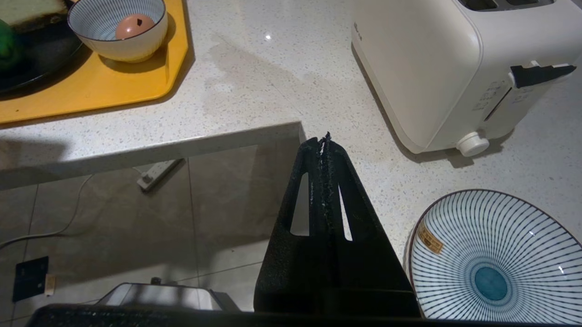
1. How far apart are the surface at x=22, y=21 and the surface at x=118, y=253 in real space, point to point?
approximately 35.6 inches
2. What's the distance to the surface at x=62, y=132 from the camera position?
approximately 14.3 inches
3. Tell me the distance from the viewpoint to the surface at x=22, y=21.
approximately 16.8 inches
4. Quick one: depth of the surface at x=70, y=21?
approximately 14.6 inches
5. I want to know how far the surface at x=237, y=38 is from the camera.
approximately 17.8 inches
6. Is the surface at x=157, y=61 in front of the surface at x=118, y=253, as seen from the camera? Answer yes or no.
yes
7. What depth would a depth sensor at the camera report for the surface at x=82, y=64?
approximately 16.5 inches
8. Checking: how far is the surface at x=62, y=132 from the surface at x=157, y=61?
approximately 6.1 inches
